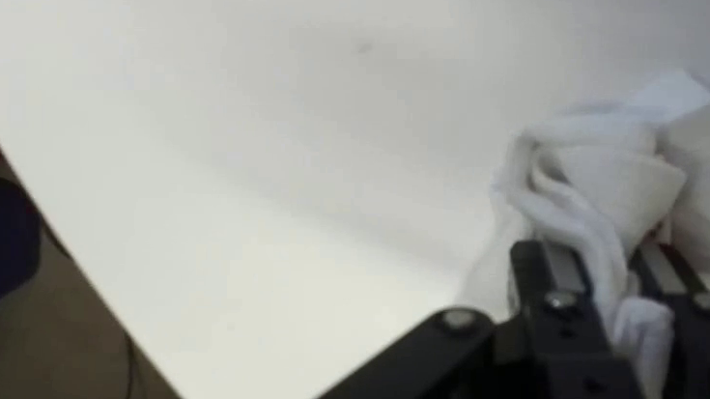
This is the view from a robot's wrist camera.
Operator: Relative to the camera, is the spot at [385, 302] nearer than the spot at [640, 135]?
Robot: No.
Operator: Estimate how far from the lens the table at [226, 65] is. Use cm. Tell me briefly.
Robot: It's roughly 20.3 centimetres from the lens.
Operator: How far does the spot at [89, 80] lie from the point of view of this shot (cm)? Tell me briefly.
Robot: Approximately 22.4 centimetres.
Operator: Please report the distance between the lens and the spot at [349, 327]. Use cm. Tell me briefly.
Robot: Close to 21.5 centimetres.
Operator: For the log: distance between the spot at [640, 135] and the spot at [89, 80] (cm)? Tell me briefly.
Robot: Around 16.0 centimetres, point to point.
